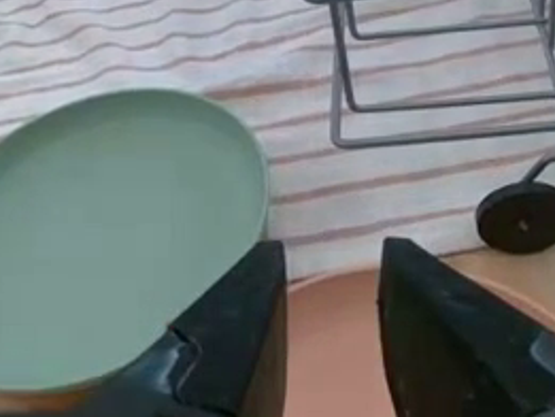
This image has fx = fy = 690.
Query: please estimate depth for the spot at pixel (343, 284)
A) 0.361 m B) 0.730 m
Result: A
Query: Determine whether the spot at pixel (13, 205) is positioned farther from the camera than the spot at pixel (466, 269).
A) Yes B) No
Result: A
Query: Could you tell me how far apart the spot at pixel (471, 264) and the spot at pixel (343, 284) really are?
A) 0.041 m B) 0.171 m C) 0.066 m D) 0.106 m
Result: C
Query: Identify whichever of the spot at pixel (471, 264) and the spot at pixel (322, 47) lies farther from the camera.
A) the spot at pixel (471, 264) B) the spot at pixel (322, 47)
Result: B
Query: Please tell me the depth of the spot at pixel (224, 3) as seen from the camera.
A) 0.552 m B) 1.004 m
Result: A
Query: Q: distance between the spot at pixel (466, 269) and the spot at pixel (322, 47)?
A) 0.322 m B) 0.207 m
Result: B
